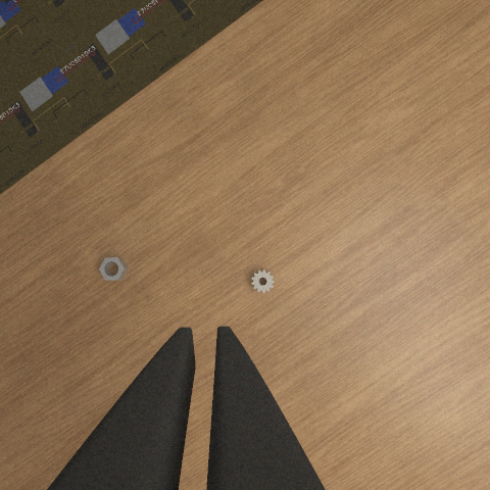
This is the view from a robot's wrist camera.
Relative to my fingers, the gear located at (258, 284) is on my right.
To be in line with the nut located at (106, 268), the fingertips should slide 14.1 cm to the left.
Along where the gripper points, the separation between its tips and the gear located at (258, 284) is 25.7 cm.
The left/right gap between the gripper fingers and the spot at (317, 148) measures 9.8 cm to the right.
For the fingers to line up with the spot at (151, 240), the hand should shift 9.0 cm to the left.
